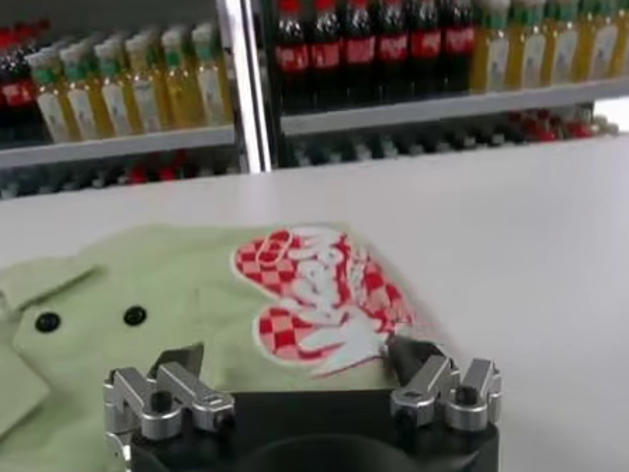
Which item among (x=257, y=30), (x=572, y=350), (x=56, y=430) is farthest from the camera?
(x=257, y=30)

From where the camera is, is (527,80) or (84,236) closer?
(84,236)

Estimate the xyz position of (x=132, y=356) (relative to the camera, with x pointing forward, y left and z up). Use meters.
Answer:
(0.266, 0.107, -0.071)

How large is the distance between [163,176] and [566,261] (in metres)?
0.993

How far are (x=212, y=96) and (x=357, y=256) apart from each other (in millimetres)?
802

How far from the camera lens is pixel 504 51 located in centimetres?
102.6

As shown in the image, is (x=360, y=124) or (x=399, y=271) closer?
(x=399, y=271)

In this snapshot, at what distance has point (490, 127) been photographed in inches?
51.23

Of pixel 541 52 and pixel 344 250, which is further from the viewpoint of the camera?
pixel 541 52

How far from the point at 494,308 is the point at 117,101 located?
3.184 feet

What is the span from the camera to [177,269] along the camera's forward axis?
0.317 meters

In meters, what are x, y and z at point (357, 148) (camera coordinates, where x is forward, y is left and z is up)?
(1.230, -0.109, 0.227)

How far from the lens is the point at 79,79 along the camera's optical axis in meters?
0.997

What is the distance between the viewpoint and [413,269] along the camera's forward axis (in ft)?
1.109

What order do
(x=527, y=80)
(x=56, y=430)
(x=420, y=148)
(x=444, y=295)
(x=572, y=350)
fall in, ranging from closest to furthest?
(x=56, y=430)
(x=572, y=350)
(x=444, y=295)
(x=527, y=80)
(x=420, y=148)

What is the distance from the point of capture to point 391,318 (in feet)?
0.909

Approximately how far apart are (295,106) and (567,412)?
0.926 meters

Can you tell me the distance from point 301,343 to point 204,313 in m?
0.067

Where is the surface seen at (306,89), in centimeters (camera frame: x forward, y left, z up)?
(104.4, 1.9, 32.5)

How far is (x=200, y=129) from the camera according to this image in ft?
3.387

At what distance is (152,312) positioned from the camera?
0.284 meters

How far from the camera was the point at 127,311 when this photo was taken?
28.3 centimetres

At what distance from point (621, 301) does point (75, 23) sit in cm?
140.3
